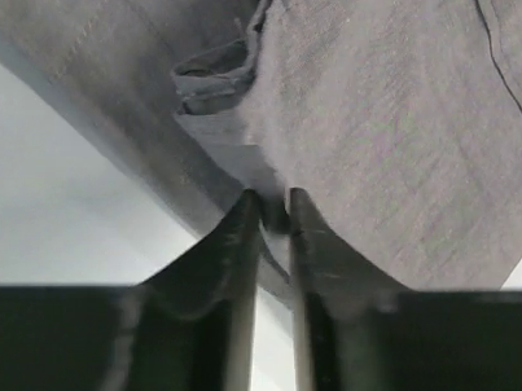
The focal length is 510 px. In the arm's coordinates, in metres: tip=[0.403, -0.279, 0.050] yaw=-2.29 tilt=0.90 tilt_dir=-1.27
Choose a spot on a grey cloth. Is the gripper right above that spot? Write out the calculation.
Grey cloth: pixel (415, 83)
Spot straight below the gripper: (271, 191)
Gap right in the picture ≈ 0.092 m
Gap up in the picture ≈ 0.027 m
Picture right, in the arm's axes = (cos(yaw), sin(yaw)) = (cos(-2.29), sin(-2.29)) = (-0.659, -0.752)
Picture up, in the arm's axes = (-sin(yaw), cos(yaw)) = (0.752, -0.659)
Move = gap right · picture right + gap up · picture up = 0.092 · (-0.659, -0.752) + 0.027 · (0.752, -0.659) = (-0.040, -0.087) m
New position = tip + move = (0.403, -0.279) + (-0.040, -0.087) = (0.363, -0.366) m
Distance to move = √((-0.040)² + (-0.087)²) = 0.096 m
Lined up (within 0.02 m)? 0.096 ≥ 0.02, so no
